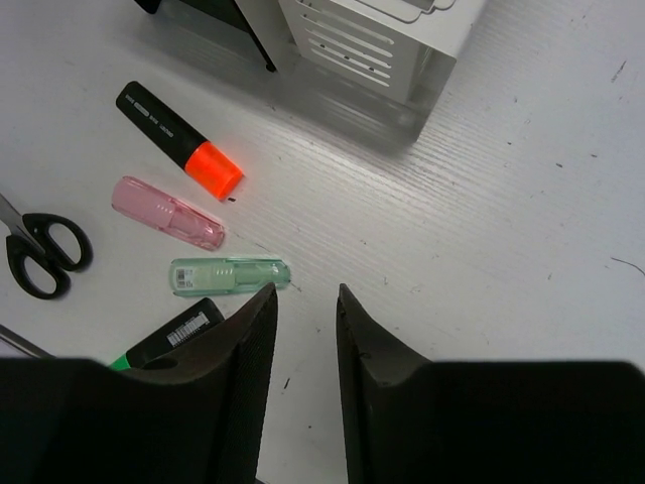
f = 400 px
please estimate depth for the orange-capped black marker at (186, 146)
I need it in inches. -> 10.6 inches.
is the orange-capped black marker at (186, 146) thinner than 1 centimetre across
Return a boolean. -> False
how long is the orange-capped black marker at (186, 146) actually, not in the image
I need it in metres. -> 0.106 metres.
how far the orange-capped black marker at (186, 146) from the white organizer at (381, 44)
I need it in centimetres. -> 15.3 centimetres.
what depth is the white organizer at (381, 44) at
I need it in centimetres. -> 17.8 centimetres.
